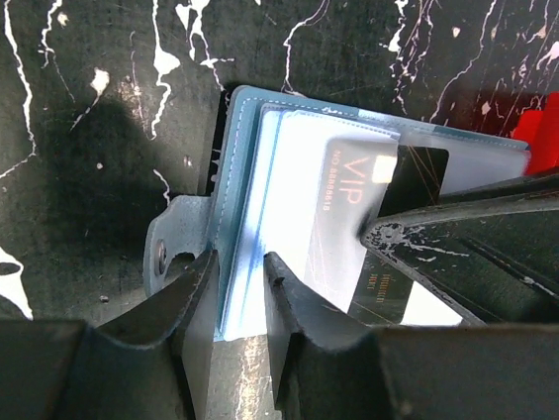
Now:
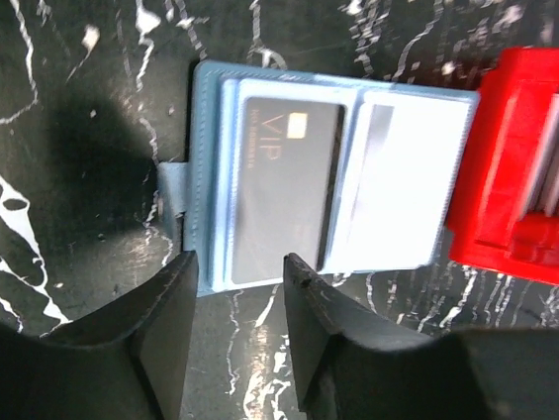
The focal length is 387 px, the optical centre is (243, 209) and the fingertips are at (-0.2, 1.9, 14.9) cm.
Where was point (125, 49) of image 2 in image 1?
[139, 93]
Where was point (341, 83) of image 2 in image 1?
[388, 122]
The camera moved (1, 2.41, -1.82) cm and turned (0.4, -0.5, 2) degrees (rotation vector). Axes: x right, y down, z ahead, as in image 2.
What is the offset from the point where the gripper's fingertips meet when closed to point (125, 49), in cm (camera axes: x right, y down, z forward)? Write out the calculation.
Match in image 1: (139, 93)
Lens distortion: small
Corrected for the turn = (139, 93) rotated by (-0.4, 0.5, -2) degrees = (139, 100)
Parallax in y = 100 - 49 = 51 px
Pixels from centre = 100 - 209 = -109 px
Depth = (focal length · move down - pixels from centre · move ahead) / parallax = (387 · 2.41 - (-109) · (-1.82)) / 51 = (932.67 - 198.38) / 51 = 734.29 / 51 = 14.4 cm
Right of the camera = (x - centre x) · depth / focal length = (125 - 243) · 14.4 / 387 = -4.4 cm
Down from the camera = (y - centre y) · depth / focal length = (49 - 209) · 14.4 / 387 = -6.0 cm
Offset = (right, down, depth) - fingertips = (-4.4, -6.0, 14.4) - (-0.2, 1.9, 14.9) = (-4.2, -7.9, -0.5) cm
Would the fingertips close on that exact spot? no
